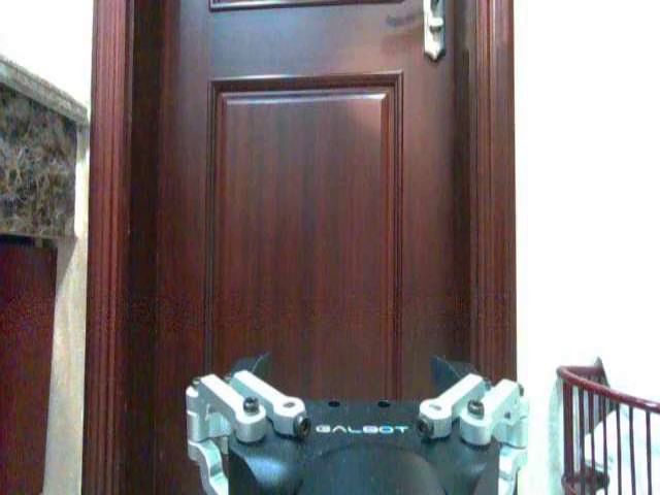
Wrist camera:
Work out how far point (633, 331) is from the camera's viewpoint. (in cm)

Around 58.4 cm.

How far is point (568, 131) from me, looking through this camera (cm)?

60.7 cm from the camera.

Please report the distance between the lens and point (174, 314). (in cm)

Around 76.1 cm.

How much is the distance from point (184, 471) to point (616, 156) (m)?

Around 0.999 m, point to point.

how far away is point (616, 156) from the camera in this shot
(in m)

Maybe 0.597 m.

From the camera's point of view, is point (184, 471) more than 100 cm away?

No

